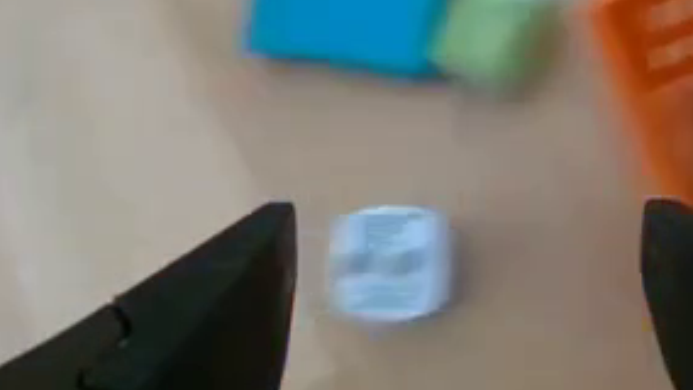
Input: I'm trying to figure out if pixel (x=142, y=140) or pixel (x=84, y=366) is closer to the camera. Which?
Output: pixel (x=84, y=366)
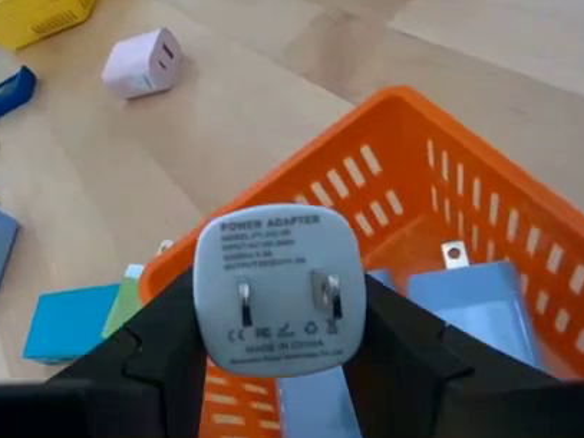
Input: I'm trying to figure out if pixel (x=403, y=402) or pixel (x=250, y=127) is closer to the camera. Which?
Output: pixel (x=403, y=402)
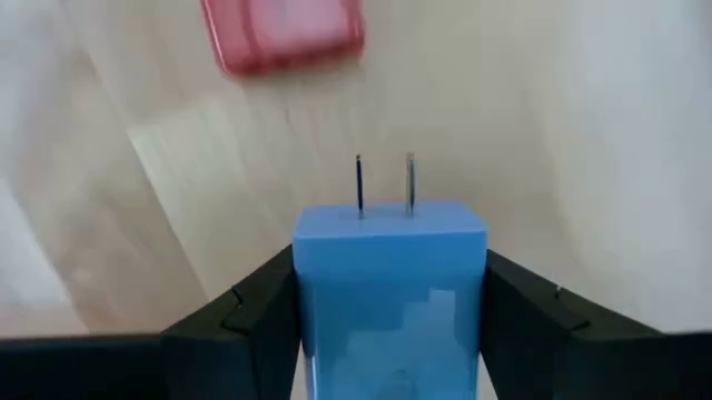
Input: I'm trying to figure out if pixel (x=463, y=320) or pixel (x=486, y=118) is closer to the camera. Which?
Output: pixel (x=463, y=320)
